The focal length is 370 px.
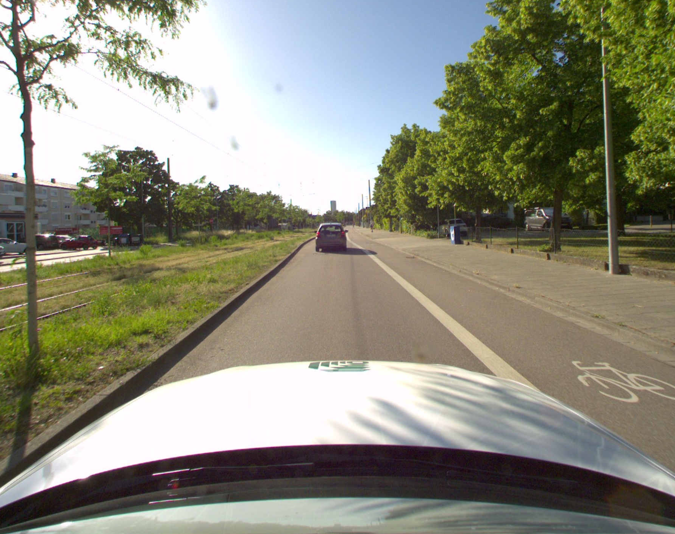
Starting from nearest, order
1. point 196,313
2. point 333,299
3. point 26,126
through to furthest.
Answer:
point 26,126, point 196,313, point 333,299

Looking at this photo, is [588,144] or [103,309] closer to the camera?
[103,309]

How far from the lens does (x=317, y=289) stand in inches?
329

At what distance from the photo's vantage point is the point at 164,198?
2288 inches

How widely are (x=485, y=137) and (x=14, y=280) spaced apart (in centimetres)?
1633

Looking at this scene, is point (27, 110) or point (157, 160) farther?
point (157, 160)

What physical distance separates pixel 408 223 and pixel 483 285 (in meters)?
29.4

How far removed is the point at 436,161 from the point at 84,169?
18977 mm

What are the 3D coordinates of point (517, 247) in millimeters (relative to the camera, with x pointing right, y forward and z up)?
(7292, 14966, 821)

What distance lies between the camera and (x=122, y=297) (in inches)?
302

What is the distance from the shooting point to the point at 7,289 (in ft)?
32.6

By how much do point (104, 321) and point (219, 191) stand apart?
2871 inches

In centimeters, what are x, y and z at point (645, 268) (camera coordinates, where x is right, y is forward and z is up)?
(651, 790, -1)

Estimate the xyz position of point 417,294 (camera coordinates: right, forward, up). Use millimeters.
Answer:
(1645, 7761, -525)

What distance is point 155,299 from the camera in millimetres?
6943

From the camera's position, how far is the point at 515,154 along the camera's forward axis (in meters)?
10.7

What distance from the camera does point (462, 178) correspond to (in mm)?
13540

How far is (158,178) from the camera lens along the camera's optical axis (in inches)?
1793

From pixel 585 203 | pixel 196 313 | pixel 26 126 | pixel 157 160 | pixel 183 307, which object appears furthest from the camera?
pixel 157 160

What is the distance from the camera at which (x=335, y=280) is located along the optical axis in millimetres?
9657

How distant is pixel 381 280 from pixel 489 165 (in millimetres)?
5123

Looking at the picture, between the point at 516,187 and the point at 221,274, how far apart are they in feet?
34.0

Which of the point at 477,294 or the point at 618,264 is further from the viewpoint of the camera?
the point at 618,264
